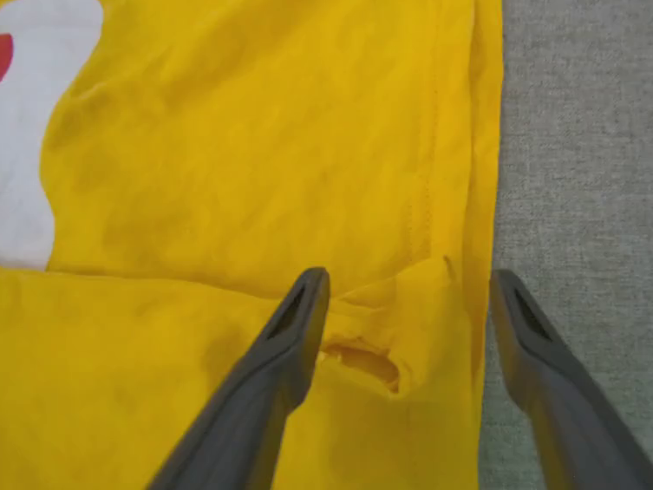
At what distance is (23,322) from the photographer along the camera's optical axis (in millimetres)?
149

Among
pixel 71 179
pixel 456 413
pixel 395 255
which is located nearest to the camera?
pixel 456 413

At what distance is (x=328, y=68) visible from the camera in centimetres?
15.0

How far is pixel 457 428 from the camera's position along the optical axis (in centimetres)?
10.7

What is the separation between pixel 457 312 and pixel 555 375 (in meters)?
0.041

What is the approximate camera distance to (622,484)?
5.4 centimetres

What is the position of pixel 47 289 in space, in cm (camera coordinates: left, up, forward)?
(8.4, -1.3, 14.8)

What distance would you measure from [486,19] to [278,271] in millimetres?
112

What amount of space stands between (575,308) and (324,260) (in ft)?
0.252

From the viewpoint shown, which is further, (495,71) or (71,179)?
(71,179)

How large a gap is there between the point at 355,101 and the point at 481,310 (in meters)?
0.081

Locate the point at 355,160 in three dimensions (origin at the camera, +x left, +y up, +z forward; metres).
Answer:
(-0.009, 0.027, 0.140)

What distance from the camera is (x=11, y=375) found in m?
0.149

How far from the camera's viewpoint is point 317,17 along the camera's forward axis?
0.155 m

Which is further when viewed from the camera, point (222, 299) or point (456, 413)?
point (222, 299)

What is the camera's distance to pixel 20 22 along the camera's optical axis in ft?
0.628

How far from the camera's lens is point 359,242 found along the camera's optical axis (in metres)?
0.133

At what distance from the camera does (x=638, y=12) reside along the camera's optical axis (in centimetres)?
13.2

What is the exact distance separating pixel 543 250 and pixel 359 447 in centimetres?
7.6

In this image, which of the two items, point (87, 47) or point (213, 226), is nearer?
point (213, 226)

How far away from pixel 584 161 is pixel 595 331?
5.4 centimetres

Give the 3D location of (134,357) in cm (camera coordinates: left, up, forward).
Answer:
(5.3, -3.2, 13.4)

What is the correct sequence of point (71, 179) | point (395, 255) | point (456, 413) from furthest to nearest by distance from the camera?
point (71, 179) > point (395, 255) > point (456, 413)
